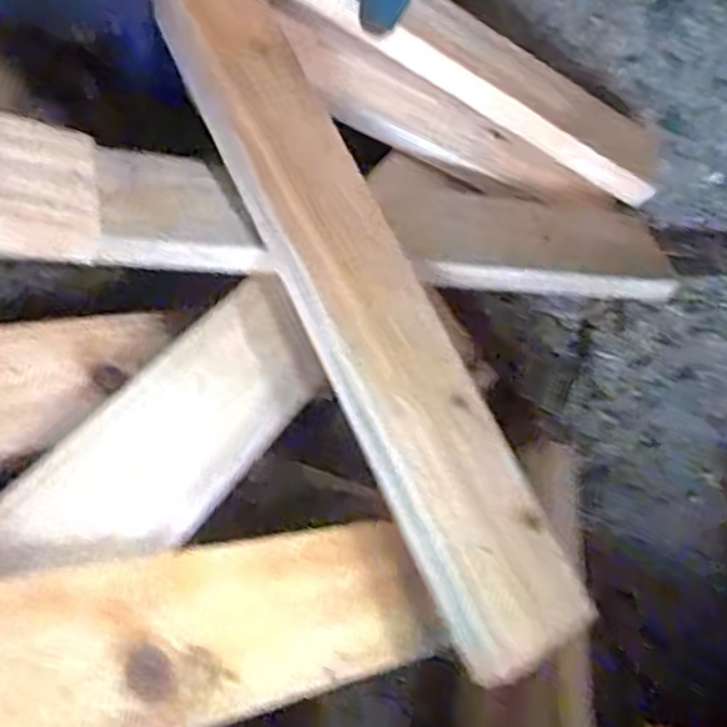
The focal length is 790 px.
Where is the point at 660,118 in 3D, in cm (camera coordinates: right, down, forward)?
(19.1, -15.8, 50.3)

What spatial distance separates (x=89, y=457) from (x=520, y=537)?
0.158 meters

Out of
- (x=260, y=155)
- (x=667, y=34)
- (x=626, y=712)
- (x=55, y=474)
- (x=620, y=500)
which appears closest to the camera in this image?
(x=55, y=474)

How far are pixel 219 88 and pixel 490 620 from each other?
24.0 cm

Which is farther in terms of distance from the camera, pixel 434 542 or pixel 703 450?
pixel 703 450

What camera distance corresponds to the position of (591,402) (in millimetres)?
449

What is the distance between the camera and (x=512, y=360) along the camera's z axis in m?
0.449

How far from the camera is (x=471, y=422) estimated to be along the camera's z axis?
31.6cm

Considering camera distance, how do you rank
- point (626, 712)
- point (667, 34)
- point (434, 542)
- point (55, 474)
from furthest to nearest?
point (667, 34) → point (626, 712) → point (434, 542) → point (55, 474)

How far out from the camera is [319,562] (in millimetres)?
290

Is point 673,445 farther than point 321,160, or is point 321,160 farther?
point 673,445

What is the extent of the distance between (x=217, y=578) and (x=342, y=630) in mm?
49

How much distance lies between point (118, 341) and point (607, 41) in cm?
38.9

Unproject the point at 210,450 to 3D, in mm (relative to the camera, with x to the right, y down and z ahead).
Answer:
(-57, 32, 297)

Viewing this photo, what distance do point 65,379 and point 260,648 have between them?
0.125m

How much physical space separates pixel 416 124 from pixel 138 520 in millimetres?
265

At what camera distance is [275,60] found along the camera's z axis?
1.148 feet

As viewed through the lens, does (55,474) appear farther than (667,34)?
No

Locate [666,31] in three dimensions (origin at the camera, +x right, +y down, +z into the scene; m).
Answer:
(0.203, -0.223, 0.521)

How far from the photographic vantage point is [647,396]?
0.456 meters

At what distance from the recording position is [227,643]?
10.05 inches

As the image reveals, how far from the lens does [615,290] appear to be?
0.425m

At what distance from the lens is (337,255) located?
330 mm
